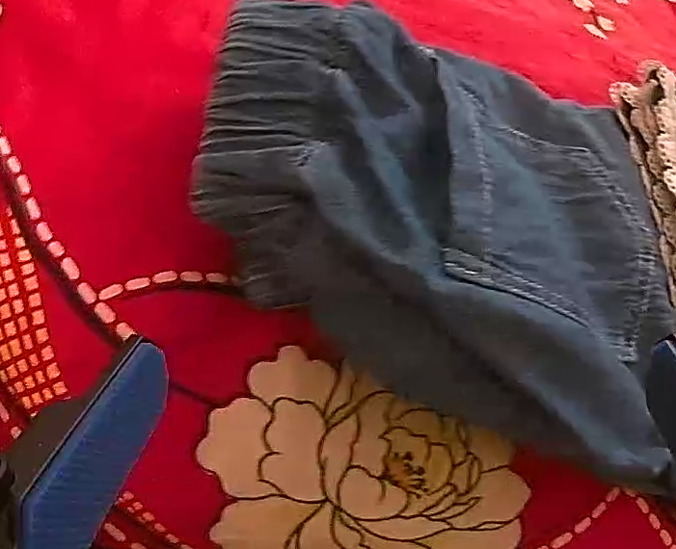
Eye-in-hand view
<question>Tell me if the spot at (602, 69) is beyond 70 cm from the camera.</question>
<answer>no</answer>
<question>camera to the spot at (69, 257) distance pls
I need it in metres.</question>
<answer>~0.166 m</answer>
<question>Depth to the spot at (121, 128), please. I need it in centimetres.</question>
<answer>~19.7 cm</answer>
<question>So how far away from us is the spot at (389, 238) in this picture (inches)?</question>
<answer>~5.9 in</answer>
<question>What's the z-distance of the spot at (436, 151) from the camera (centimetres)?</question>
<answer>~17.3 cm</answer>
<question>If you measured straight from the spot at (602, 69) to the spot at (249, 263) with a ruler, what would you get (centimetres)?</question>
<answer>~24.8 cm</answer>
